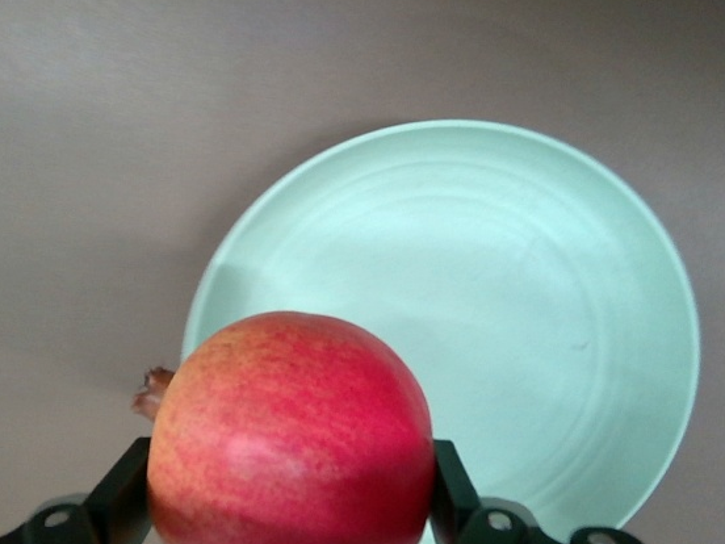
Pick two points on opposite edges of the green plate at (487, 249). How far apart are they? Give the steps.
Actual span ~ 21.5 cm
Edges: (263, 194), (691, 405)
Span in the image = sqrt((691 - 263)**2 + (405 - 194)**2) = 477 px
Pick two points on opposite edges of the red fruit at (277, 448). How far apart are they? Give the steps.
Actual span ~ 6.8 cm
Edges: (151, 448), (432, 448)
Span in the image = 432 - 151 = 281 px
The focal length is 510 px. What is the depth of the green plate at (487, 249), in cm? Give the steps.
Distance from the camera = focal length * actual span / span in the image = 510 * 21.5 / 477 = 23.0 cm
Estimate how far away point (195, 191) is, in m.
0.234
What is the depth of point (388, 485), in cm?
11.3
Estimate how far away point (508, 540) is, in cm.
10.1
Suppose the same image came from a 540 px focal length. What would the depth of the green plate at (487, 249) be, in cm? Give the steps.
Distance from the camera = focal length * actual span / span in the image = 540 * 21.5 / 477 = 24.3 cm
